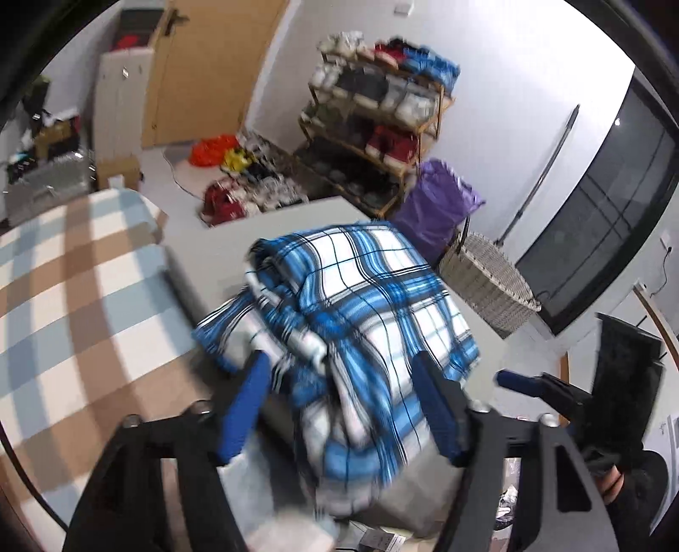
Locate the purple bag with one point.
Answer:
(437, 204)

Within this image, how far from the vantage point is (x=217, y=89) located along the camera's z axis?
946 mm

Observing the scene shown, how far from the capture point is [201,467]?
0.046 metres

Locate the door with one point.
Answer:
(208, 64)

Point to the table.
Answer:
[238,242]

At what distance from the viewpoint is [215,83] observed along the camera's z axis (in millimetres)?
912

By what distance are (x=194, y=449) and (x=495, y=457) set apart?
7.7 centimetres

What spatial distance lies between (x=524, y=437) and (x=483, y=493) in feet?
0.101

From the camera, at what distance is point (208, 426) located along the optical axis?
0.202 ft

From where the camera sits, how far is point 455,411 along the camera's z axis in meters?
0.068

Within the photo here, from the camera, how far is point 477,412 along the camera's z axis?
65mm

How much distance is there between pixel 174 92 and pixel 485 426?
5.024 ft

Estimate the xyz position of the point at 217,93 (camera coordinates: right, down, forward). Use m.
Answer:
(-0.642, -1.016, 0.963)

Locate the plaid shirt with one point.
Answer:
[365,297]

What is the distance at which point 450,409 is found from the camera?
6.9 centimetres

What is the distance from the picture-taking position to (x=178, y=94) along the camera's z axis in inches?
33.01

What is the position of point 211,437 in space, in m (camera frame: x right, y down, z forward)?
(-0.036, 0.041, 0.058)

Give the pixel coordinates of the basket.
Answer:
(488,276)

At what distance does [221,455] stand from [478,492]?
0.208 feet
